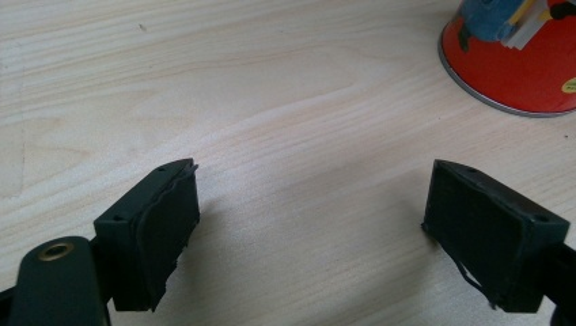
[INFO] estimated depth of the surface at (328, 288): 0.09 meters.
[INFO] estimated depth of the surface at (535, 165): 0.11 meters.
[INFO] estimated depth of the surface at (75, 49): 0.14 meters.
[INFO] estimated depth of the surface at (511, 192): 0.07 meters.
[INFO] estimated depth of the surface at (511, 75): 0.11 meters.
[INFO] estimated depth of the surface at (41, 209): 0.10 meters.
